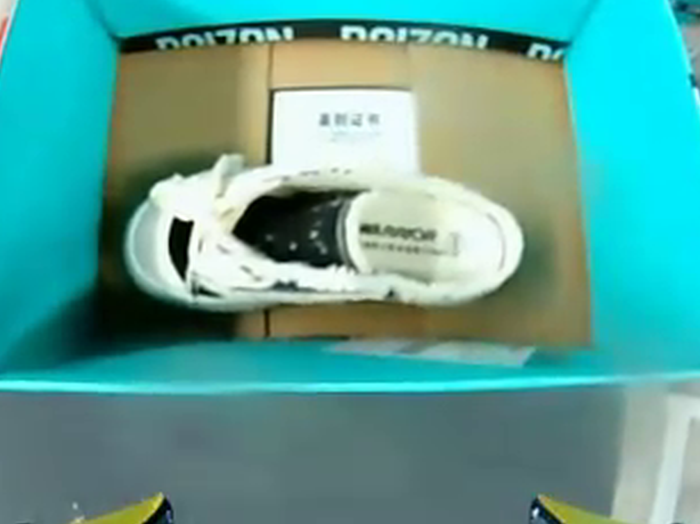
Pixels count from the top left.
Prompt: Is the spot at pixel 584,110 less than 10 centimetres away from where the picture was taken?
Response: No.

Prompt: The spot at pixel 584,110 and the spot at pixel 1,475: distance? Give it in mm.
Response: 594

